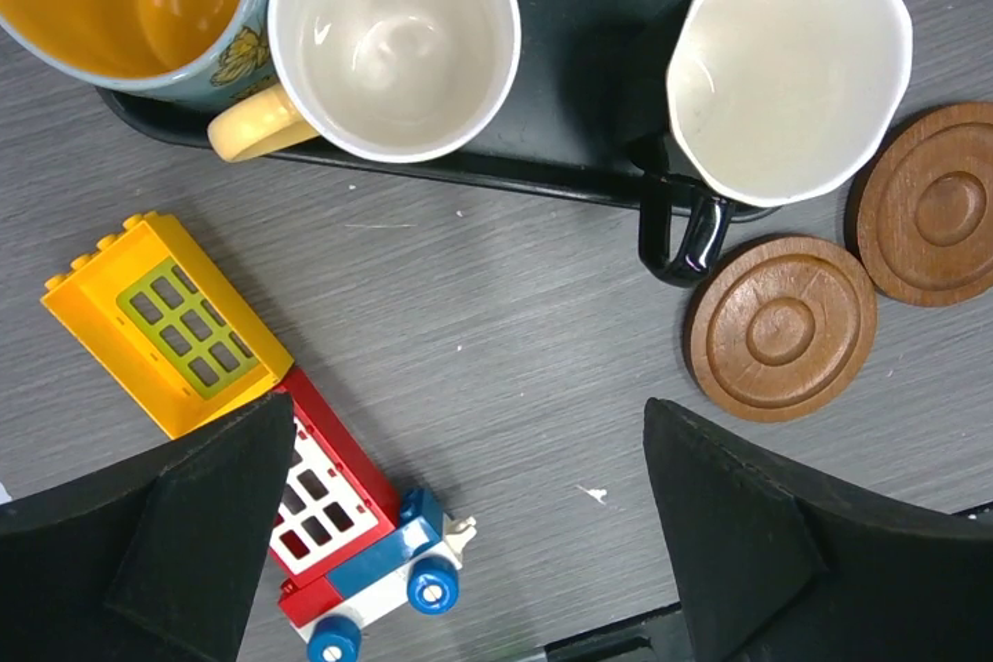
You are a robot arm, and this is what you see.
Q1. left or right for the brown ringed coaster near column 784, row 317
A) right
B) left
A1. A) right

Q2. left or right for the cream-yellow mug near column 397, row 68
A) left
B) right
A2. A) left

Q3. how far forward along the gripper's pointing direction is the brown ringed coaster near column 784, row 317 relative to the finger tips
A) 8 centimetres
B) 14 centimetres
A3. B) 14 centimetres

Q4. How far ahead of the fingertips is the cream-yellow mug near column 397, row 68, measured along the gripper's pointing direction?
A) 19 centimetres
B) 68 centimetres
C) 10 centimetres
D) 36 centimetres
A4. A) 19 centimetres

